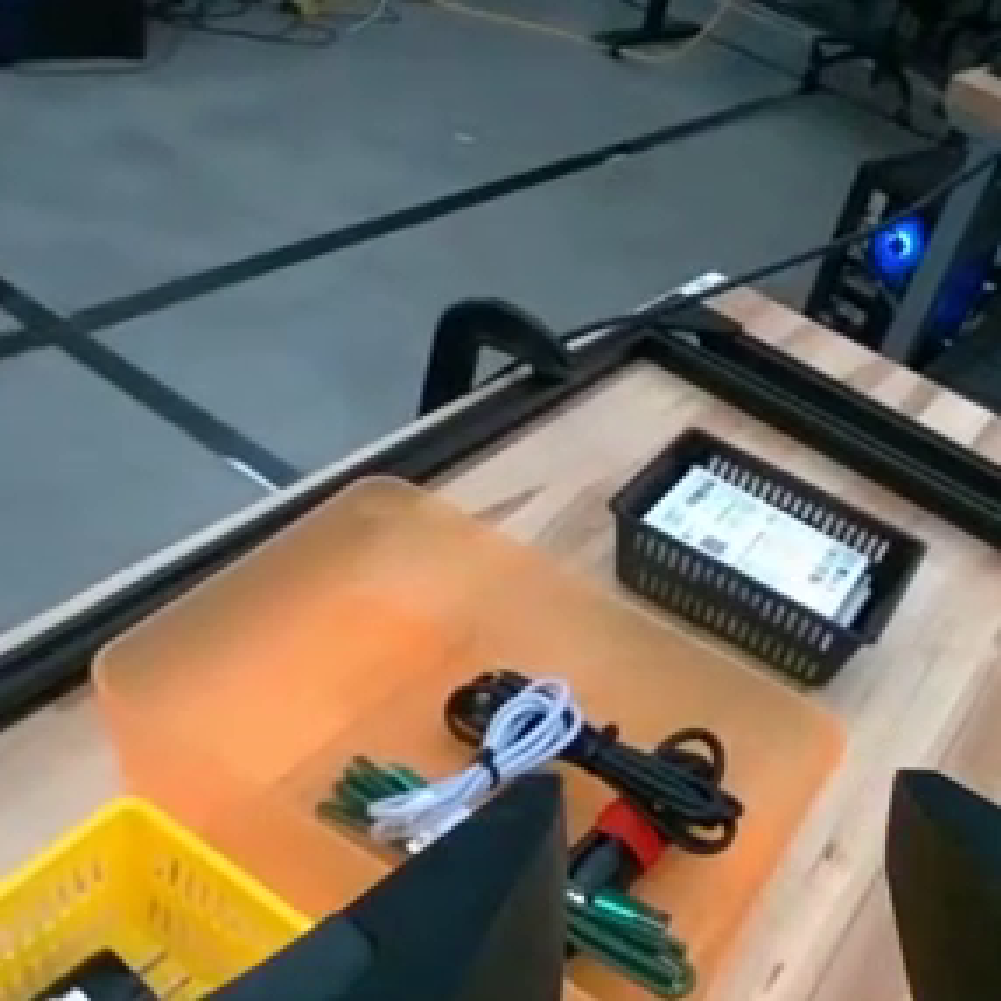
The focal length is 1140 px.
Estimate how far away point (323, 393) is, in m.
2.149
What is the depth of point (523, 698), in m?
0.483
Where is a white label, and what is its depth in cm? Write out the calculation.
Pixel: (712, 512)
Edges: (669, 493), (855, 591)
Span in pixels = √((855 - 669)² + (591 - 493)²) = 210 px
Actual span ≈ 11.7 cm
Distance = focal length × actual span / span in pixels = 1140 × 11.7 / 210 = 63.5 cm
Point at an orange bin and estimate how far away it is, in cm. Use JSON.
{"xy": [292, 670], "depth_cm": 52.0}
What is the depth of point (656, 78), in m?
4.219
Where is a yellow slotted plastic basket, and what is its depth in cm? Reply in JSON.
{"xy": [127, 890], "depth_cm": 39.1}
